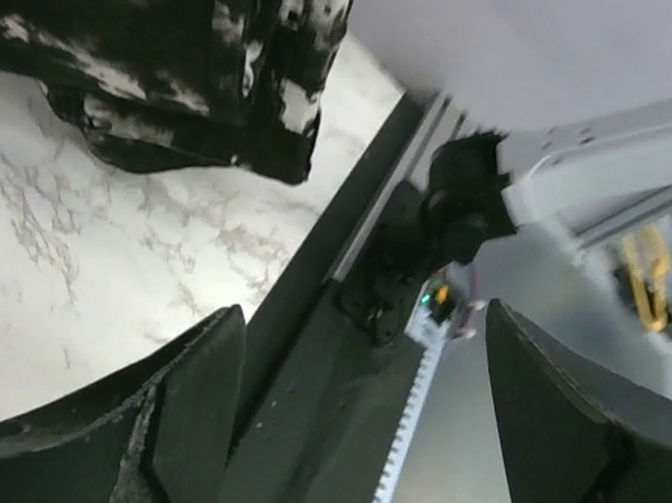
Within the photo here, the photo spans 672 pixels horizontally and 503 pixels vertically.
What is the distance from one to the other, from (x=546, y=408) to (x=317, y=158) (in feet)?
1.632

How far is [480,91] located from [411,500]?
0.524 metres

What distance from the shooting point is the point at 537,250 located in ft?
2.456

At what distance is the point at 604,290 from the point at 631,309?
0.063m

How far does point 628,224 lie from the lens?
2.586ft

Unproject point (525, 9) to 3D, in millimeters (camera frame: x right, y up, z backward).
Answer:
(223, 284, -681)

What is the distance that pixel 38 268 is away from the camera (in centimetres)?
37.3

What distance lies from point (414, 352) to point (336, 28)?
31.0 centimetres

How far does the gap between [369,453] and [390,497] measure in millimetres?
36

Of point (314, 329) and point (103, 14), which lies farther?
point (314, 329)

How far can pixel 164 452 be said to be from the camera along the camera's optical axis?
9.5 centimetres

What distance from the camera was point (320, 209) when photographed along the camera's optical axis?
0.548 metres

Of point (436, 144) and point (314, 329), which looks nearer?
point (314, 329)

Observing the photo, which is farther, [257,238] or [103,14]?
[257,238]

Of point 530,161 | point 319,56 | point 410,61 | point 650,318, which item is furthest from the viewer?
point 650,318

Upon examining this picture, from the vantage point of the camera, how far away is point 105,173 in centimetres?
42.9

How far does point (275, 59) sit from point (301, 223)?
206mm

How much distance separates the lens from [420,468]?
0.482 m

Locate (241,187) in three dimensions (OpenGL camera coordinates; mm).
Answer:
(-78, 54, -501)

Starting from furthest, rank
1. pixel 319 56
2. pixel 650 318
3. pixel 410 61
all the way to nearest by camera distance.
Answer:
pixel 650 318 → pixel 410 61 → pixel 319 56

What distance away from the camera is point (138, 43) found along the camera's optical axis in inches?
11.99

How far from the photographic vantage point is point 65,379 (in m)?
0.355

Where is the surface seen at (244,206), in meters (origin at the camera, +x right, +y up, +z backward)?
(-0.074, 0.037, -0.494)
